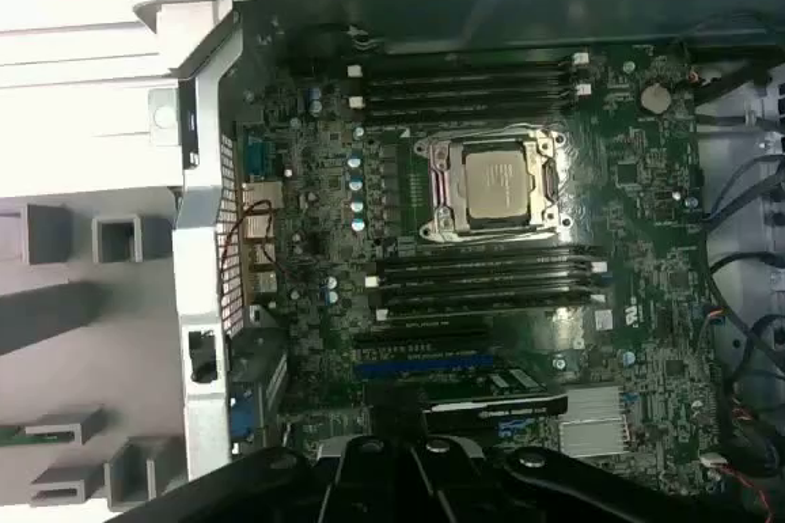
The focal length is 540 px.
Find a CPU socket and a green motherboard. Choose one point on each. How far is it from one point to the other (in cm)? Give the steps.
CPU socket: at (493, 179), depth ≈ 35.2 cm
Green motherboard: at (587, 299), depth ≈ 35.6 cm
Difference in the image plane ≈ 10.2 cm
Depth difference = 35.6 - 35.2 = 0.4 cm
Straight-line distance = √(difference in the image plane² + depth difference²) = √(10.2² + 0.4²) = 10.2 cm
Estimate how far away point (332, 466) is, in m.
0.119
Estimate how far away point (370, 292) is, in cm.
34.5
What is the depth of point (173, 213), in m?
0.367
